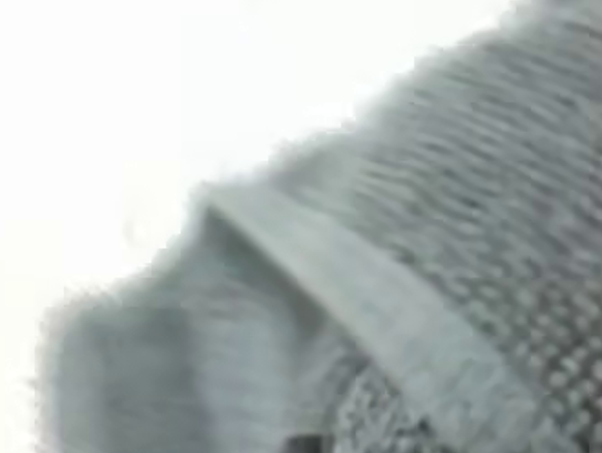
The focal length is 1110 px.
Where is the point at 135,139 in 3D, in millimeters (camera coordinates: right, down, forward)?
(-41, -22, 279)

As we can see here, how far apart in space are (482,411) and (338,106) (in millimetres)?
157

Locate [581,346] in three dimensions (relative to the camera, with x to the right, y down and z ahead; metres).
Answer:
(0.025, 0.011, 0.100)

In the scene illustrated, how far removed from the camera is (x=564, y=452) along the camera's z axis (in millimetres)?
96

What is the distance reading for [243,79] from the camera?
10.39 inches

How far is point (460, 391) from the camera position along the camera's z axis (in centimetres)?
10.2

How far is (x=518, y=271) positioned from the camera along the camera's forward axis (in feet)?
0.358

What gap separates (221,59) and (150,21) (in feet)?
0.081

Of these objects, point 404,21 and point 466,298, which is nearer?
point 466,298

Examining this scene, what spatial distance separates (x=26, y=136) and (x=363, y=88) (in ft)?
0.329

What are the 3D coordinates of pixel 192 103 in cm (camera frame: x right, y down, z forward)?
(-2.6, -3.0, 27.1)

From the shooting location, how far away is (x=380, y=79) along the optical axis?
245 mm

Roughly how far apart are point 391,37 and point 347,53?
11 millimetres

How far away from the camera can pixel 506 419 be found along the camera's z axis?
0.098 meters

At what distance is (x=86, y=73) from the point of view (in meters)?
0.289

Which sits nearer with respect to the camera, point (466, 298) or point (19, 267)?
point (466, 298)

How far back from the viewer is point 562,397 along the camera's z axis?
0.098 m

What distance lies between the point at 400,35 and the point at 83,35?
9.1 centimetres

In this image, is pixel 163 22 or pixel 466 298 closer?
pixel 466 298

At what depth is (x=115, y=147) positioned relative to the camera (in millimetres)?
282
